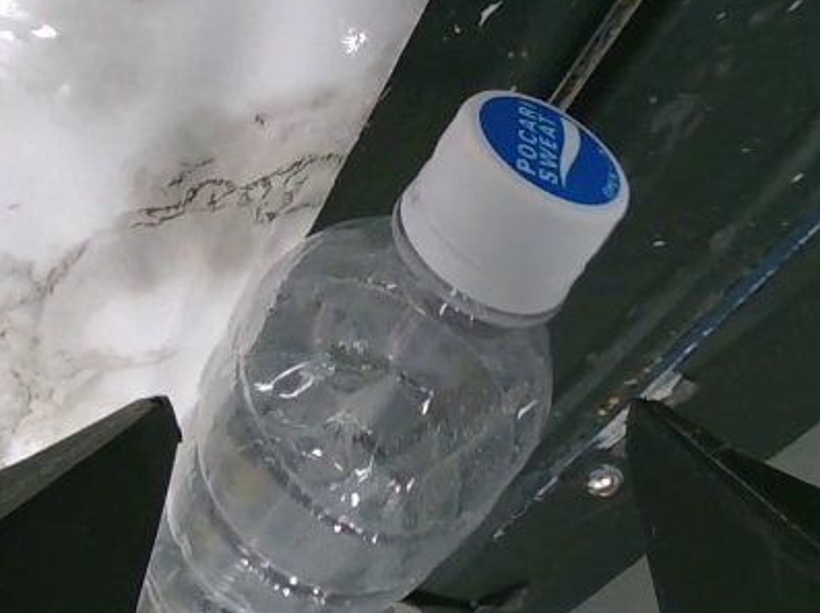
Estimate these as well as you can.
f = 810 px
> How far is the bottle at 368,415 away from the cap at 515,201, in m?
Around 0.039 m.
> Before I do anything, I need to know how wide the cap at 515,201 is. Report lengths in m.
Around 0.028 m.
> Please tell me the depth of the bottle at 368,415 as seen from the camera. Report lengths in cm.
Around 12.4 cm.
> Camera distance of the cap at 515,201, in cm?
Around 11.3 cm.
